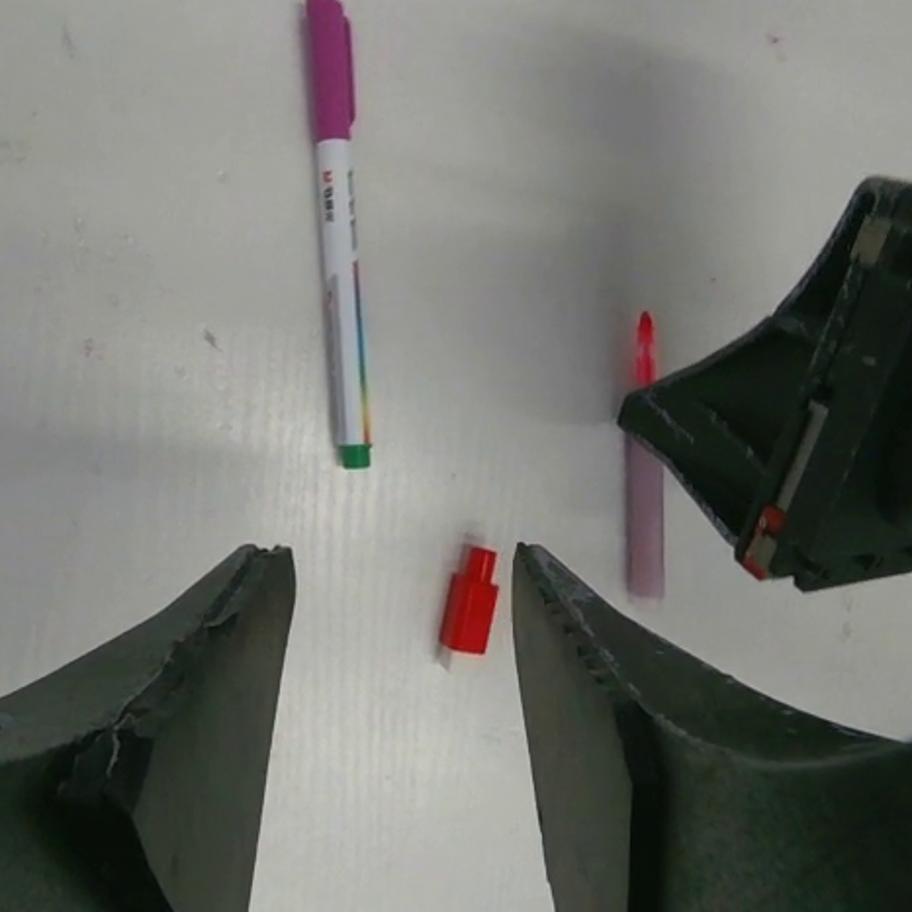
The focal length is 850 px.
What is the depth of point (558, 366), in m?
0.29
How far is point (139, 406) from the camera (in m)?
0.25
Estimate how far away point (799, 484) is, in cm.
20.2
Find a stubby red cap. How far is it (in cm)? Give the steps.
Location: (472, 593)
Opposite edges: (461, 652), (481, 549)
Apparent size = sqrt((481 - 461)^2 + (652 - 549)^2) = 105 px
Real size: about 3.4 cm
Distance from the camera = focal length * real size / apparent size = 850 * 3.4 / 105 = 27.5 cm
